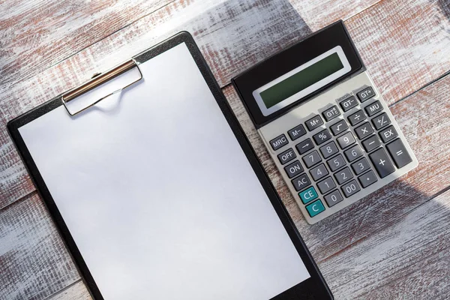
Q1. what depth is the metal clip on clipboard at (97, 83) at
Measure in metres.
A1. 0.70 metres

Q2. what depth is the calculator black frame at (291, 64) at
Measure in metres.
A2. 0.72 metres

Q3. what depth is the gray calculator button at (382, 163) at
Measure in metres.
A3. 0.73 metres

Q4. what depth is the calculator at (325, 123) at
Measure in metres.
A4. 0.73 metres

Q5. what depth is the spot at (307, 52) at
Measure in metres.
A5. 0.72 metres

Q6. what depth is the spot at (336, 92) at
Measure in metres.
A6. 0.73 metres

